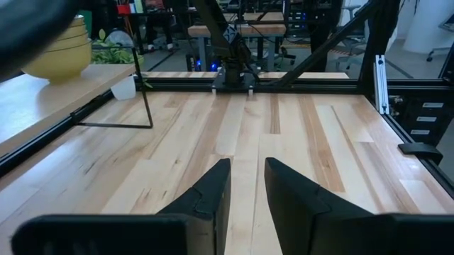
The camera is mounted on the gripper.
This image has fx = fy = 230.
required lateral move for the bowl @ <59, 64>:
left
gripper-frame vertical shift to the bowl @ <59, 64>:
1.2 inches up
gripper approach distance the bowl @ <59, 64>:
10.8 inches
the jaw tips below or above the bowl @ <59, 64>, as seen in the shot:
below
